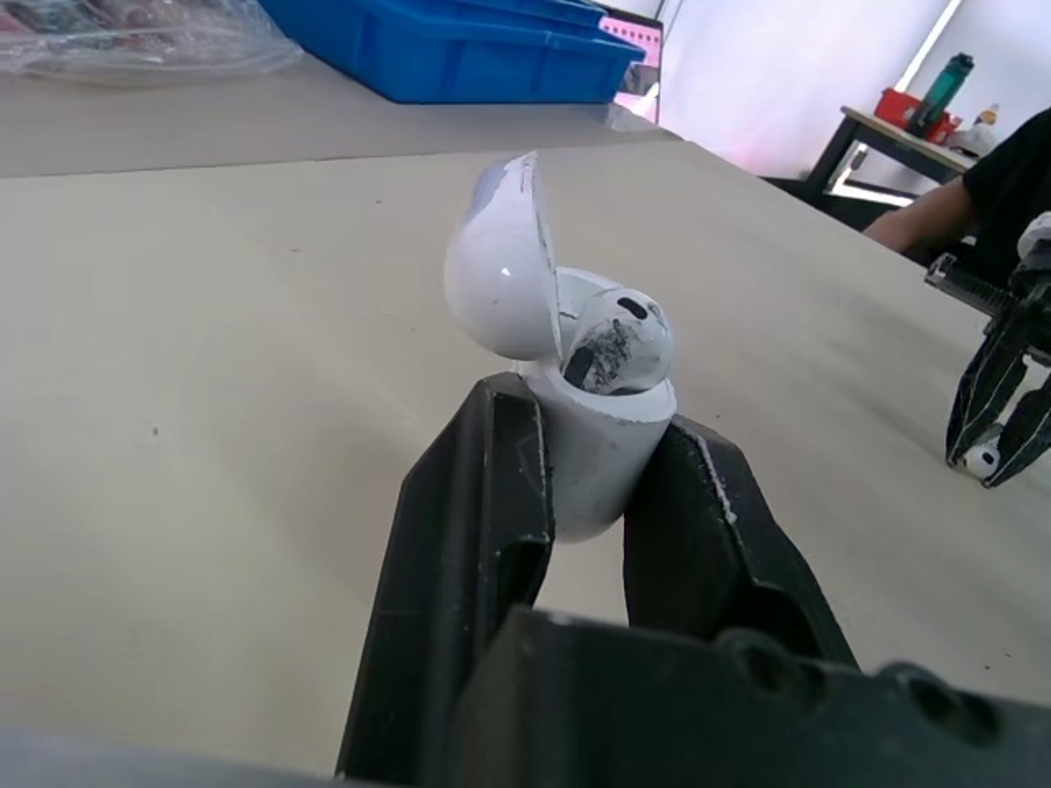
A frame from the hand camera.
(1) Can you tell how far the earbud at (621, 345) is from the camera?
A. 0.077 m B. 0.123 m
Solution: A
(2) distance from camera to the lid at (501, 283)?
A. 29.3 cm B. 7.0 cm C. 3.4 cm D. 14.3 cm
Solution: B
